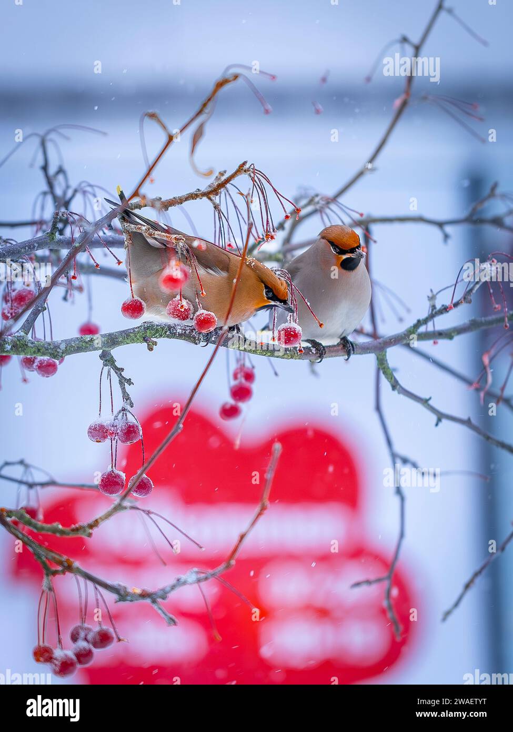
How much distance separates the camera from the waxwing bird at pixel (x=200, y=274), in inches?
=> 32.3 in or so.
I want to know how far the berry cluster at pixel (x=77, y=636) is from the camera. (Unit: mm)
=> That's 741 mm.
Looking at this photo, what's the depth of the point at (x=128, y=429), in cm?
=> Approximately 70.1 cm.
